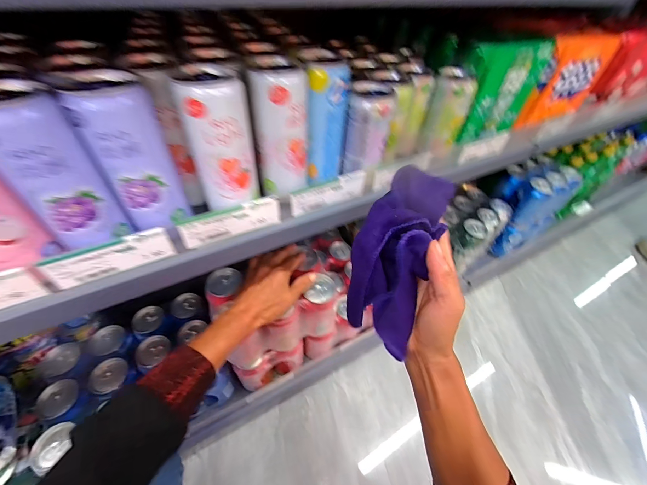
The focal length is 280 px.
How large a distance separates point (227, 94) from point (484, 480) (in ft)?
1.39

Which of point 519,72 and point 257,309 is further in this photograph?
point 519,72

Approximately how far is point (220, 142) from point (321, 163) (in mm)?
134

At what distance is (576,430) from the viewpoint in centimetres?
65.2

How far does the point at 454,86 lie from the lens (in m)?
0.37

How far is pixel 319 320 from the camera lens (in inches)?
17.99

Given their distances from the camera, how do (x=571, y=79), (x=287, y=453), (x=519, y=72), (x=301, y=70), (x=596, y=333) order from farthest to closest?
(x=596, y=333) > (x=287, y=453) > (x=571, y=79) > (x=519, y=72) > (x=301, y=70)

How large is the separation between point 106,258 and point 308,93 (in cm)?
24.8

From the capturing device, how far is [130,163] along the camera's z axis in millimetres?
226

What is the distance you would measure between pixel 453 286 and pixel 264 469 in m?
0.58

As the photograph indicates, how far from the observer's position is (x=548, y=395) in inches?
27.49

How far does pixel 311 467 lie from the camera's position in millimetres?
567

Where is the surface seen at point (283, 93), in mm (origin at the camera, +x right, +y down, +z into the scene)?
(-36, -136, 251)

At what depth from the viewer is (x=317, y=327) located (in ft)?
1.54

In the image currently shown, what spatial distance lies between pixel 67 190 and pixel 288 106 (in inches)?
7.61

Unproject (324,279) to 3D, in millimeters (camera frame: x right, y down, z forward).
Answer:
(1, 60, 442)

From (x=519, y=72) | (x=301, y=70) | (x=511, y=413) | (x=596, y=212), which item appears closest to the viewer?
(x=301, y=70)

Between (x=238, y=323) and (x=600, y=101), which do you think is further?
(x=600, y=101)

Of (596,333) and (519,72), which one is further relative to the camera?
(596,333)

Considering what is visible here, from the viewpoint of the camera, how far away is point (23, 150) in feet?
0.61

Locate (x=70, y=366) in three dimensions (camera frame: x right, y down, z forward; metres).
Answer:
(-0.411, 0.202, 0.447)

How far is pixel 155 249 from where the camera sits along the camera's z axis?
0.872 feet

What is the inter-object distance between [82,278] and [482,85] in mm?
540
